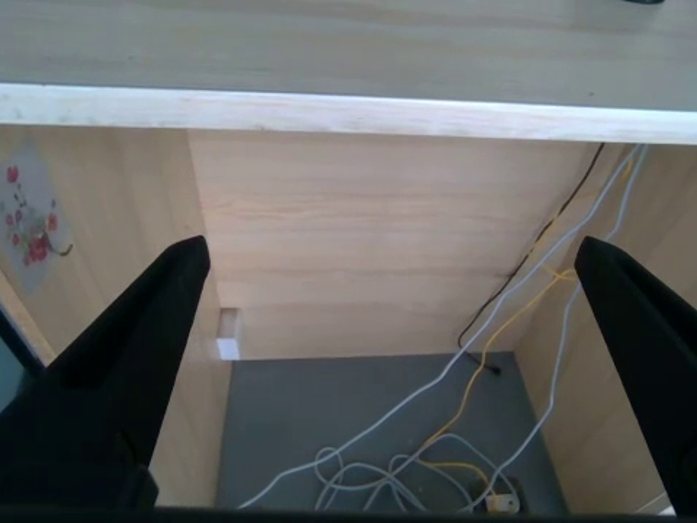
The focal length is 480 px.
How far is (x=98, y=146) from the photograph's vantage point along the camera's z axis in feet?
1.365

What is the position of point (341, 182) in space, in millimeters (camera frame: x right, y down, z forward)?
(-14, -131, 813)

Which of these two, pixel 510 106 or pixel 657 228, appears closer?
pixel 510 106

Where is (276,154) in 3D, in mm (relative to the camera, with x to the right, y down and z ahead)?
(-115, -166, 761)

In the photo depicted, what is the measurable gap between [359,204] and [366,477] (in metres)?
0.586

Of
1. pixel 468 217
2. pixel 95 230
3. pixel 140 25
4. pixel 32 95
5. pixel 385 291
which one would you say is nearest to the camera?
pixel 32 95

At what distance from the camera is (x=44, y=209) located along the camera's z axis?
1.093 ft

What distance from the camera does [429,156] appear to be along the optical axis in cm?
79.3

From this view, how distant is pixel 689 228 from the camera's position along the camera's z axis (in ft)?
2.298

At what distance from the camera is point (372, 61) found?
0.254 meters

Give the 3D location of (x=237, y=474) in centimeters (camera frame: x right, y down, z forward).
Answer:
(-23.5, 44.7, 100.1)

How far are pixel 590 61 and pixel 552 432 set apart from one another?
99.1 centimetres

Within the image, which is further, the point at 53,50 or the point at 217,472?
the point at 217,472

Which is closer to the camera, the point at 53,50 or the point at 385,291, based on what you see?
the point at 53,50

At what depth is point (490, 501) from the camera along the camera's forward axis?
3.298 feet

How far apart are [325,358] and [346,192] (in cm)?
50.0

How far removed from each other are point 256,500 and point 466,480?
44.9cm

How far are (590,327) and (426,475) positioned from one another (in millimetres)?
465

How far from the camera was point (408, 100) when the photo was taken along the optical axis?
23.3cm

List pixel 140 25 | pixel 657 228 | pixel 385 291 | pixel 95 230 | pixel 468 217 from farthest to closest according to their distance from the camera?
1. pixel 385 291
2. pixel 468 217
3. pixel 657 228
4. pixel 95 230
5. pixel 140 25

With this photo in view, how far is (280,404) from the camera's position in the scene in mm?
1096

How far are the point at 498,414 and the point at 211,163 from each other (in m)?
0.846

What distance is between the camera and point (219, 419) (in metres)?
1.008
